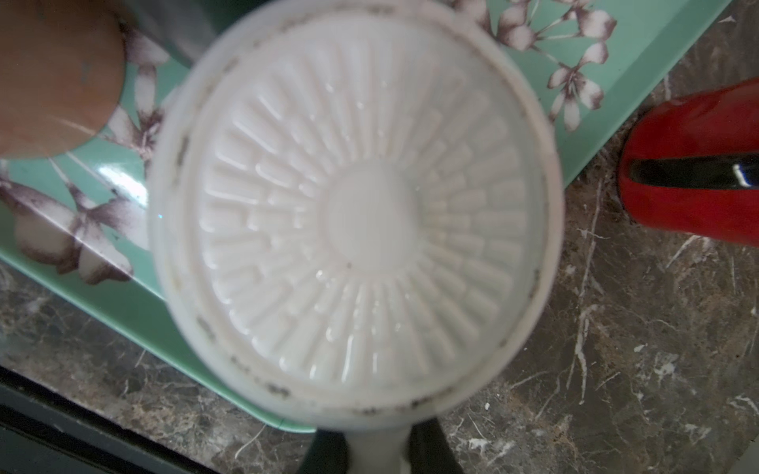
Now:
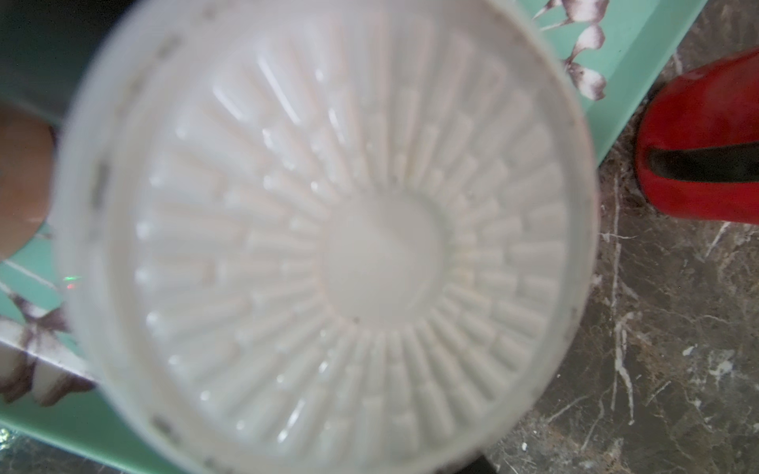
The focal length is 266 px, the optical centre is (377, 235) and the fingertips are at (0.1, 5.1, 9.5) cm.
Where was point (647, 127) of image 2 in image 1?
[632, 141]
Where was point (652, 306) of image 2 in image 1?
[614, 302]
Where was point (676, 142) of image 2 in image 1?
[653, 153]
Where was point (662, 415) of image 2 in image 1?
[609, 401]
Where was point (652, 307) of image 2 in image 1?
[614, 303]
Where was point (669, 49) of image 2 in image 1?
[659, 74]
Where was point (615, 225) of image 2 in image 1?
[593, 224]
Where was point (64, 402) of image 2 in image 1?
[102, 285]
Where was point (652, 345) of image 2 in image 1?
[609, 337]
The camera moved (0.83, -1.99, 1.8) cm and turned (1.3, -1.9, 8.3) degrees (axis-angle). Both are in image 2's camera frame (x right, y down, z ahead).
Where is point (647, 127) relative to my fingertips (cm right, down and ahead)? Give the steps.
Same point in image 1: (632, 141)
Lens distortion: small
Without the rotation = (632, 141) rotated by (-1.3, 1.9, -8.3) degrees = (630, 108)
Disparity in y = 108 - 127 = -19 px
Pixels from centre = 108 - 235 = -127 px
Depth = (focal length * move down - pixels from centre * move ahead) / disparity = (266 * (-1.99) - (-127) * 1.8) / (-19) = (-529.34 - (-228.6)) / (-19) = -300.74 / (-19) = 15.8 cm
Right of the camera ~ 16.1 cm
Down from the camera ~ -6.0 cm
Offset = (right, down, depth) - fingertips = (16.1, -6.0, 15.8) - (0.1, 5.1, 9.5) = (16.0, -11.1, 6.3) cm
If I closed now, would that point be between the fingertips? no
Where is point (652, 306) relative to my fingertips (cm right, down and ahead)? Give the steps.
Same point in image 1: (614, 302)
Lens distortion: small
Without the rotation = (614, 302) rotated by (-1.3, 1.9, -8.3) degrees = (639, 274)
Disparity in y = 274 - 306 = -32 px
Pixels from centre = 274 - 235 = 39 px
Depth = (focal length * move down - pixels from centre * move ahead) / disparity = (266 * (-1.99) - 39 * 1.8) / (-32) = (-529.34 - 70.2) / (-32) = -599.54 / (-32) = 18.7 cm
Right of the camera ~ 19.4 cm
Down from the camera ~ 4.7 cm
Offset = (right, down, depth) - fingertips = (19.4, 4.7, 18.7) - (0.1, 5.1, 9.5) = (19.3, -0.4, 9.2) cm
If I closed now, would that point be between the fingertips? no
